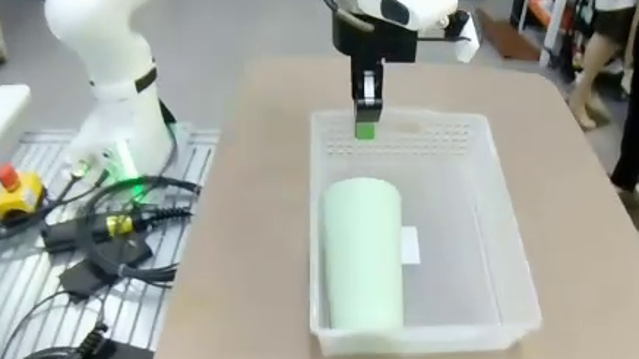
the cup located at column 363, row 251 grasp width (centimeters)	7.2
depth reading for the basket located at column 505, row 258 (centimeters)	55.9
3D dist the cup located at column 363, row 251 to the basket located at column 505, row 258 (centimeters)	16.2
